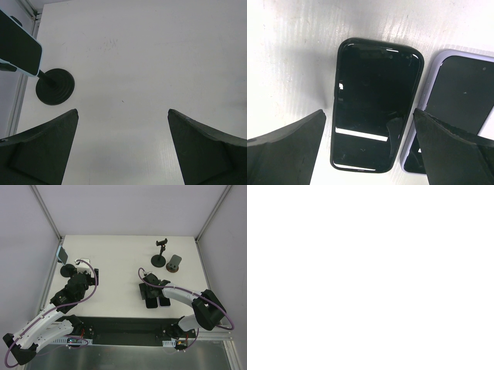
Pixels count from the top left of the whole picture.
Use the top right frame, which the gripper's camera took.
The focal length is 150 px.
Teleop here, how wide is the black-cased phone @ (376,104) so I can set the jaws? (in centimeters) No need to be exact. Don't use digits.
eight centimetres

